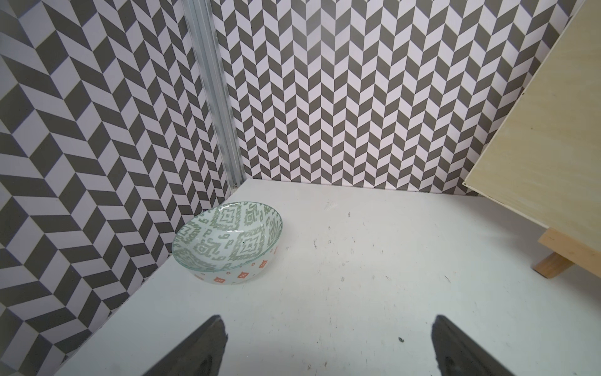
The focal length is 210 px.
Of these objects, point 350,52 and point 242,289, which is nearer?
point 242,289

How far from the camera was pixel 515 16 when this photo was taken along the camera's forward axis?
0.345 meters

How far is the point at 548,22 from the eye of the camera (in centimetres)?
34.4

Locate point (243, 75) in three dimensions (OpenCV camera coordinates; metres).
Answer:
(-0.146, -0.243, 0.449)

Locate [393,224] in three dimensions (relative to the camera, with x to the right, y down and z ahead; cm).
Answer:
(14.3, 4.7, 36.8)

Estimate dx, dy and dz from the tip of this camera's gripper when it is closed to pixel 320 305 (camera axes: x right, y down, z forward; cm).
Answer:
(0.9, 6.7, 14.5)

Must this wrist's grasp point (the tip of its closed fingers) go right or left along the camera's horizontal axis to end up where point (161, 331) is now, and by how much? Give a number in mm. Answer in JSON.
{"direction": "left", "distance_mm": 159}

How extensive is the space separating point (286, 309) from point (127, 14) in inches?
16.33

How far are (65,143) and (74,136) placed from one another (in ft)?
0.037

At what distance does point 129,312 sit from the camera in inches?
9.22

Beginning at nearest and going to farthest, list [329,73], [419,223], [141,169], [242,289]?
[242,289]
[141,169]
[419,223]
[329,73]

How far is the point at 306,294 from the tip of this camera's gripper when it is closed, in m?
0.169

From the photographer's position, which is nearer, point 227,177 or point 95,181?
point 95,181

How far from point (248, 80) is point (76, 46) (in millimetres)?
264

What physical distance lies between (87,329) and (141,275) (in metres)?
0.079

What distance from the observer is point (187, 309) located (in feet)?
0.780

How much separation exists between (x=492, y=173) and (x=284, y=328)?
0.388 m

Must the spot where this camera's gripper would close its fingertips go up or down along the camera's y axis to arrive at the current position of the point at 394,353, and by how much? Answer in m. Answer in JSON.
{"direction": "down", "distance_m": 0.091}

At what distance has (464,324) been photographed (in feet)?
0.737

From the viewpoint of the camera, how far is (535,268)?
0.283m

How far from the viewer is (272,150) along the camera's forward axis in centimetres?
52.4

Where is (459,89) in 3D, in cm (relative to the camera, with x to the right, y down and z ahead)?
(28.6, -19.5, 40.8)

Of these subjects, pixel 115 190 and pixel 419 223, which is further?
pixel 419 223

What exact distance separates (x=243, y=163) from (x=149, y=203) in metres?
0.247

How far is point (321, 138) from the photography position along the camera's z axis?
494mm

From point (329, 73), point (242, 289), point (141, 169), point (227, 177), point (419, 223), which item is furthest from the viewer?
point (227, 177)

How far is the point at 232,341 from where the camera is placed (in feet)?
0.691
